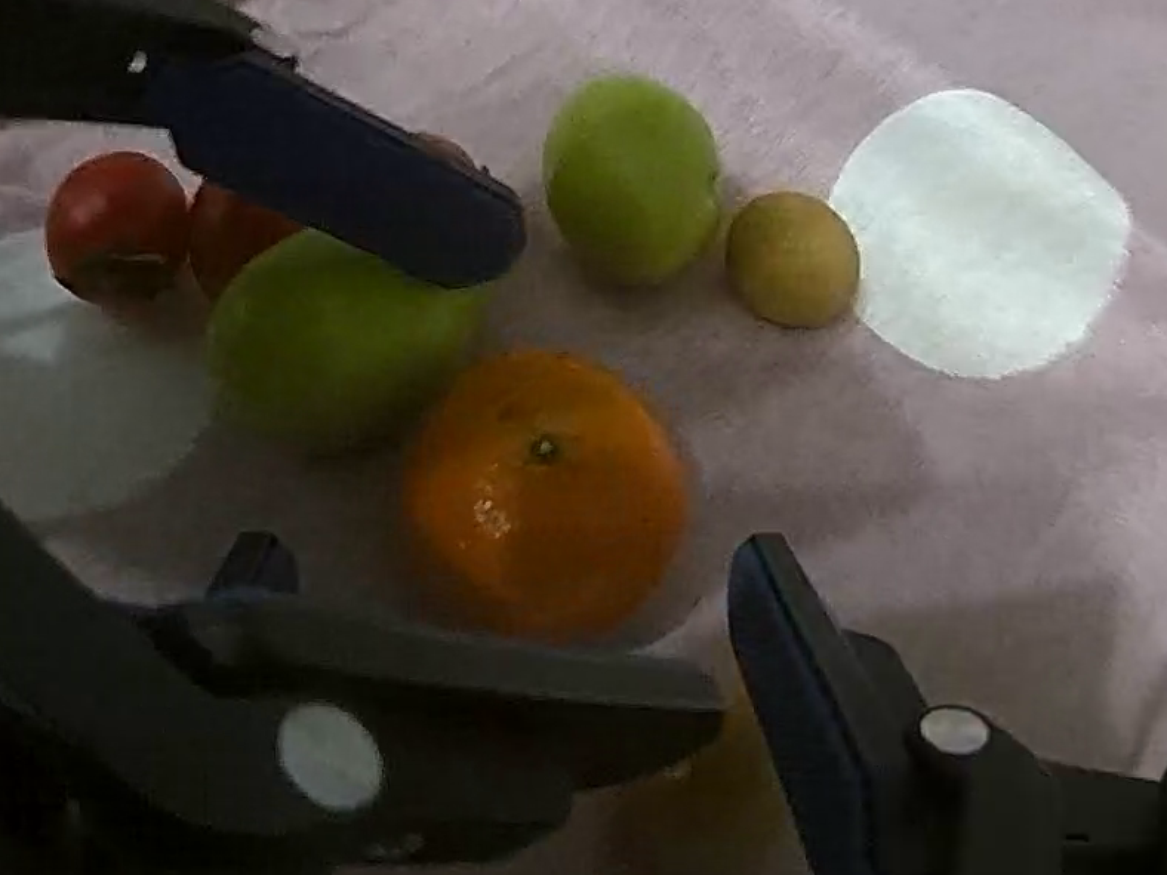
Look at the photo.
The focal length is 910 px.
Find the true width of the oval green fruit near (633, 154). Measure in mm. Roughly is fine. Leave out the unit.
33

Width of the tan round fruit near (788, 247) please. Measure in mm. Roughly is fine. Leave out the unit.
26

